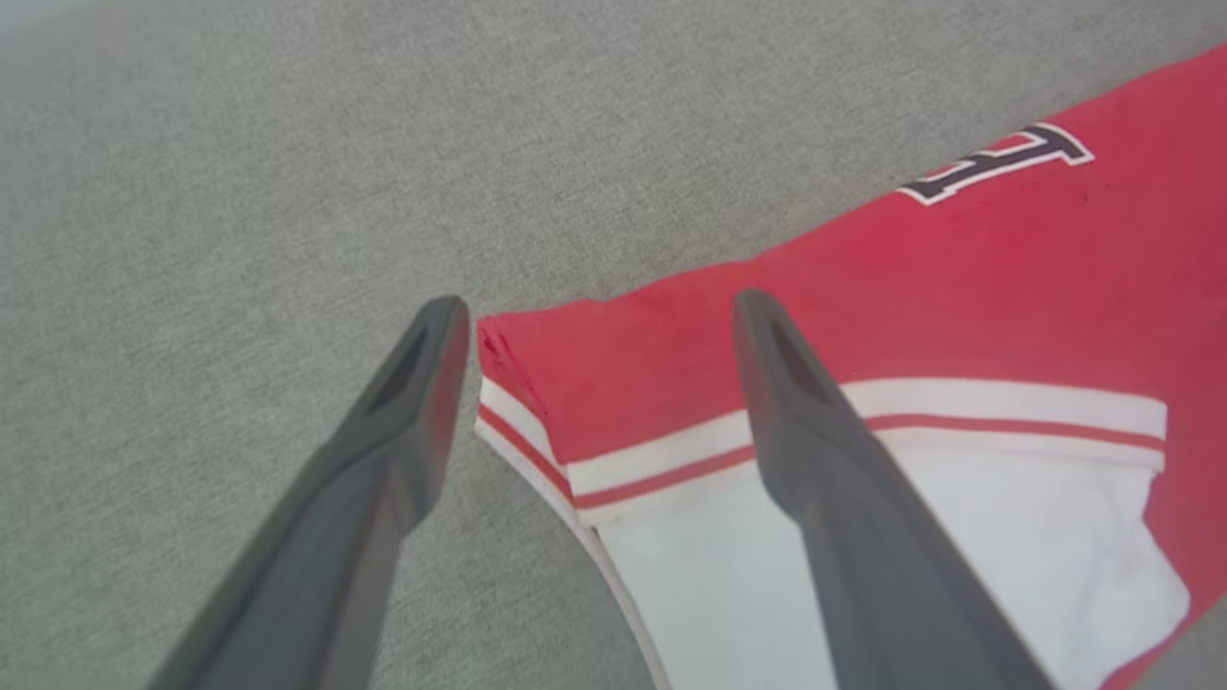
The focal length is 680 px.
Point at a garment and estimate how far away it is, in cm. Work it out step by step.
Position in the image: (1142, 310)
Edge pixels: (978, 152), (1165, 639)
Size in the image = sqrt((1165 - 978)**2 + (639 - 152)**2) = 522 px
Actual size ~ 16.0 cm
Distance = focal length * actual size / size in the image = 680 * 16.0 / 522 = 20.8 cm
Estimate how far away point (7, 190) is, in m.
0.253
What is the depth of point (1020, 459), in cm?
19.5
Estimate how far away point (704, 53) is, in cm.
26.8
